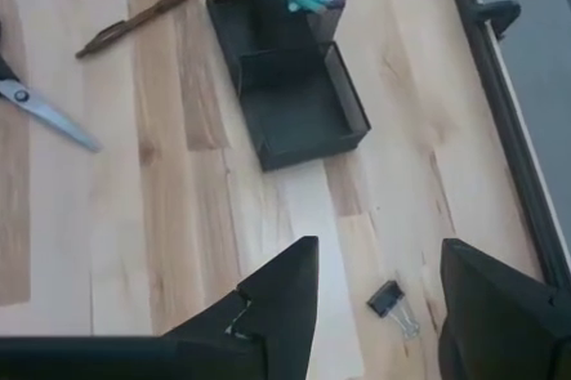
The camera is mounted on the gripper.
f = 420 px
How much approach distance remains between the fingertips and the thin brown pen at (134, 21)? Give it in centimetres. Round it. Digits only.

35

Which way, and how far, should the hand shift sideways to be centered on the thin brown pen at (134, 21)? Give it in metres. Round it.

left by 0.22

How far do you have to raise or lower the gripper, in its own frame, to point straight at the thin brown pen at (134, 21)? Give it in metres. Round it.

up by 0.06

